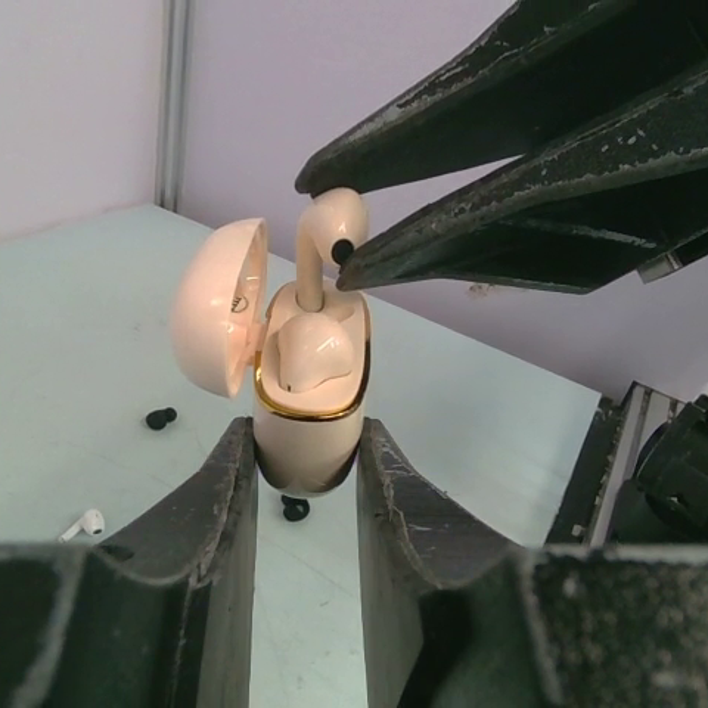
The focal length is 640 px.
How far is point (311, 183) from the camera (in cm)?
13.5
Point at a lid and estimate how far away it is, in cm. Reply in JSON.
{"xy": [214, 306], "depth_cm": 11.4}
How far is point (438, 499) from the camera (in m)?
0.097
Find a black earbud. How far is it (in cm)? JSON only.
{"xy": [161, 419], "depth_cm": 54.5}
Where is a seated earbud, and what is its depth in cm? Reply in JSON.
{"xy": [314, 350], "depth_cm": 11.7}
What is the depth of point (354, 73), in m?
0.787
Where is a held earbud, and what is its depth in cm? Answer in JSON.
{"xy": [334, 220], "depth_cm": 12.5}
